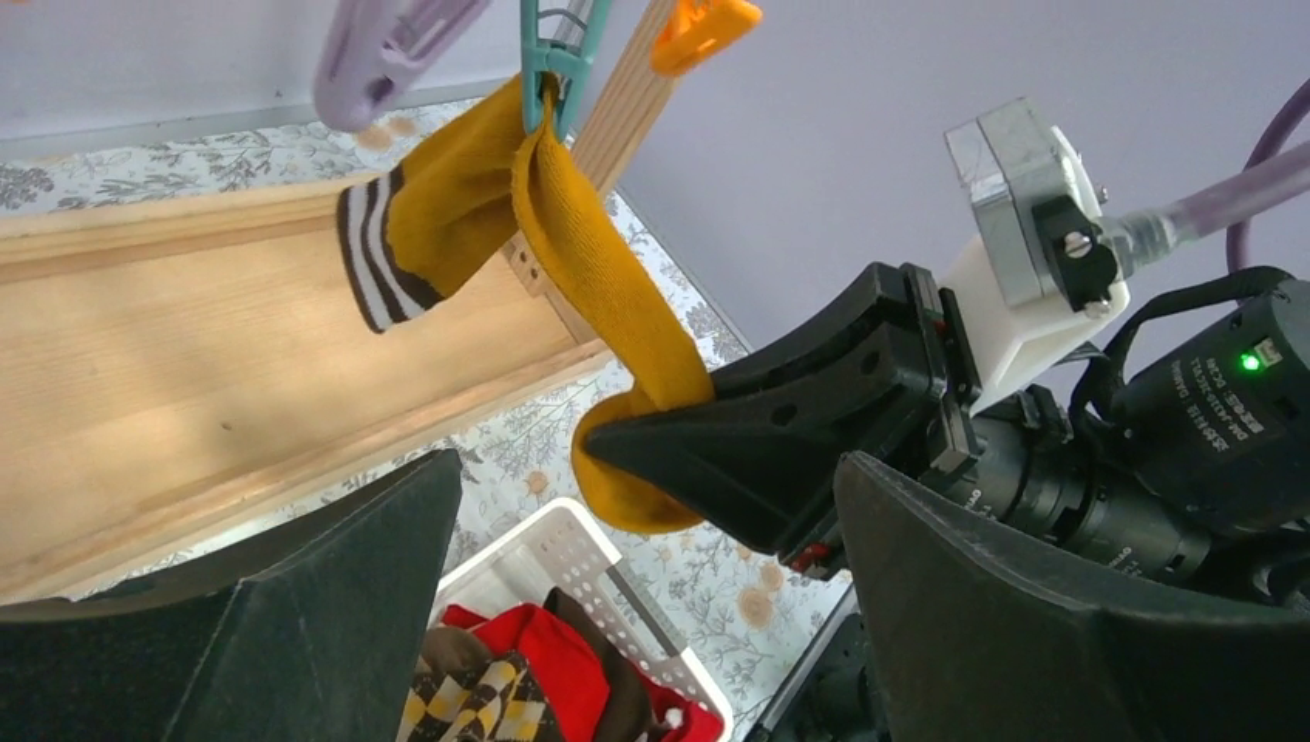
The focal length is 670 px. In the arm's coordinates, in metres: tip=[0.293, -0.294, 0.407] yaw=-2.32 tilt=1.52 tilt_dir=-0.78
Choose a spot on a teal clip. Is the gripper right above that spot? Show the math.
Teal clip: at (556, 57)
Going straight down, the gripper lands at: (350, 721)
Error right in the picture ≈ -0.042 m (measured in the arm's xy plane; from this camera angle, the point appears right of the landing spot)
Error up in the picture ≈ 0.108 m
Picture right, in the arm's axes = (cos(yaw), sin(yaw)) = (cos(-2.32), sin(-2.32)) = (-0.681, -0.732)
Picture up, in the arm's axes = (-sin(yaw), cos(yaw)) = (0.732, -0.681)
Move = error right × picture right + error up × picture up = -0.042 × (-0.681, -0.732) + 0.108 × (0.732, -0.681) = (0.108, -0.043) m
New position = tip + move = (0.293, -0.294) + (0.108, -0.043) = (0.401, -0.337) m
Length of the move = √(0.108² + (-0.043)²) = 0.116 m
Lined up (within 0.02 m)? 0.116 ≥ 0.02, so no
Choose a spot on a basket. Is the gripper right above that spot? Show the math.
Basket: at (556, 549)
Going straight down, the gripper lands at: (350, 721)
Error right in the picture ≈ 0.116 m
Error up in the picture ≈ 0.128 m
Picture right, in the arm's axes = (cos(yaw), sin(yaw)) = (cos(-2.32), sin(-2.32)) = (-0.681, -0.732)
Picture up, in the arm's axes = (-sin(yaw), cos(yaw)) = (0.732, -0.681)
Move = error right × picture right + error up × picture up = 0.116 × (-0.681, -0.732) + 0.128 × (0.732, -0.681) = (0.015, -0.172) m
New position = tip + move = (0.293, -0.294) + (0.015, -0.172) = (0.308, -0.466) m
Length of the move = √(0.015² + (-0.172)²) = 0.173 m
Lined up (within 0.02 m)? 0.173 ≥ 0.02, so no
